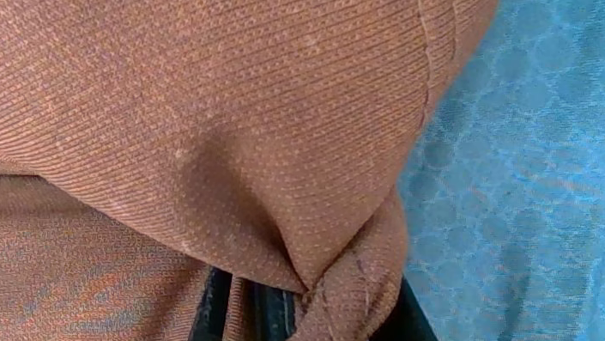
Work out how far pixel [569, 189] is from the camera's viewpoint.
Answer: 4.5 inches.
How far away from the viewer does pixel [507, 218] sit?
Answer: 4.7 inches.
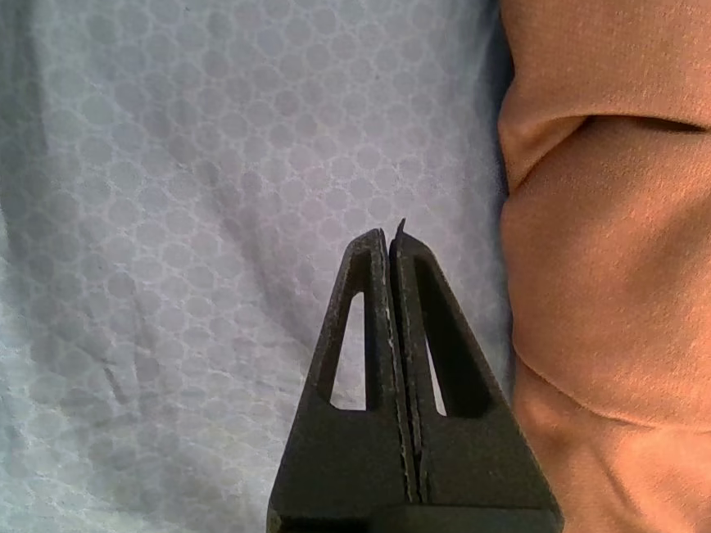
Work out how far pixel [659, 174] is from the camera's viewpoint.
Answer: 5.4 inches.
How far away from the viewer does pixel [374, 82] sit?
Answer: 5.9 inches.
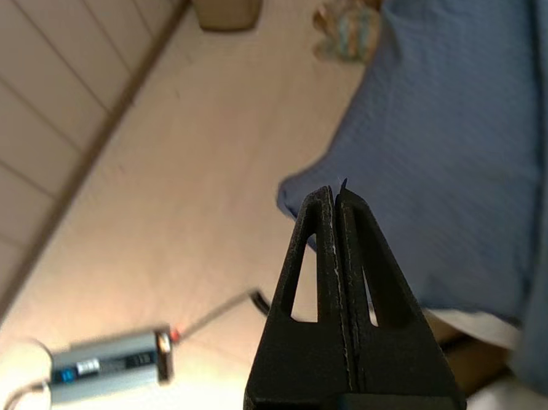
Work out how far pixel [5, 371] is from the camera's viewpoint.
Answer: 36.9 inches.
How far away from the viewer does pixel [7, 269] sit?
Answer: 38.9 inches.
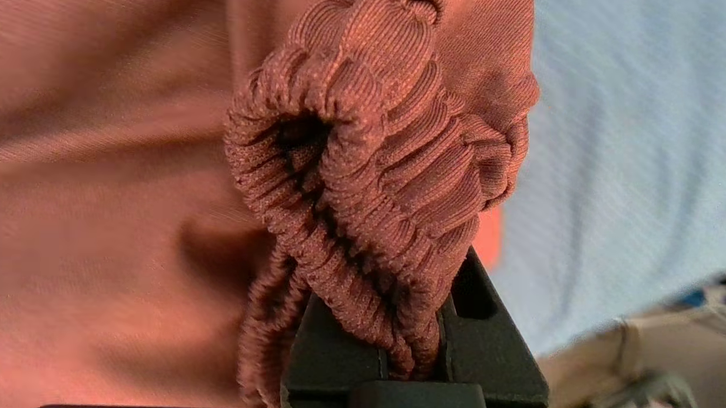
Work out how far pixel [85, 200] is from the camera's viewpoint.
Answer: 5.1 inches.
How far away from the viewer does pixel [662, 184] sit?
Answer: 11.8 inches.
